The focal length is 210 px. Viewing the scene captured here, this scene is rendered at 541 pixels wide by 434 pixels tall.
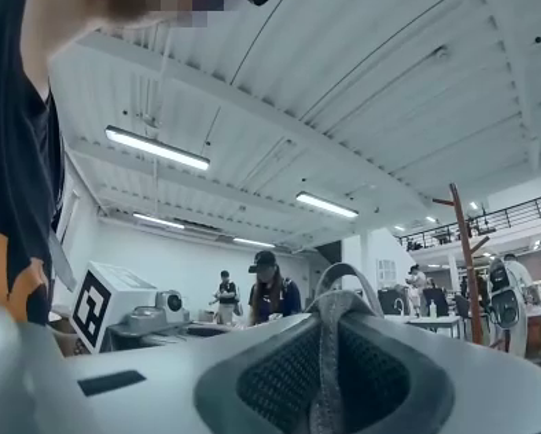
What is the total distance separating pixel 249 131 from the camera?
2336mm

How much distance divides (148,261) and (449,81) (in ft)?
21.404

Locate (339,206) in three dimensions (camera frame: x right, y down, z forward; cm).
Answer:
(108.2, -16.2, 314.2)

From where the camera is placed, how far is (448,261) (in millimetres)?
4046

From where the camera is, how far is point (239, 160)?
115.17 inches

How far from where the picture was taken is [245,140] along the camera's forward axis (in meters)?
2.523

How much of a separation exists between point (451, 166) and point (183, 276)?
619.4 cm

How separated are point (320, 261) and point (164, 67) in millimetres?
5637

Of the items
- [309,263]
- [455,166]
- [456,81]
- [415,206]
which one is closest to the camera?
[456,81]

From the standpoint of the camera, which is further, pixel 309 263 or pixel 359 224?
pixel 309 263

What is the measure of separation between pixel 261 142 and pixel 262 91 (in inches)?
29.63

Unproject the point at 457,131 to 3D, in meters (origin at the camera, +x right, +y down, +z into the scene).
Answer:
(2.040, -0.998, 1.588)

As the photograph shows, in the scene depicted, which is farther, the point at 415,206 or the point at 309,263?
the point at 309,263

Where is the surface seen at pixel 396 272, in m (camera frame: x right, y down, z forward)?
(3.036, 1.447, 4.411)

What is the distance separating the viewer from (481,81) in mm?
986

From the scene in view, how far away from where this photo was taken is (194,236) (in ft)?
18.659

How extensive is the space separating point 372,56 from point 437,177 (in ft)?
7.639

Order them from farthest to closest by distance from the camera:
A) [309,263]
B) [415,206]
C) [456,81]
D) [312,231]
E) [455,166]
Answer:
1. [309,263]
2. [312,231]
3. [415,206]
4. [455,166]
5. [456,81]

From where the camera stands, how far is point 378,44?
3.646ft

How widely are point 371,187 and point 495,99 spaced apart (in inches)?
86.34

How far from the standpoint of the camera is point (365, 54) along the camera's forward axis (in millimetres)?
1218

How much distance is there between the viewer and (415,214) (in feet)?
10.420

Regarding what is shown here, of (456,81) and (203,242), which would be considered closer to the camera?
(456,81)
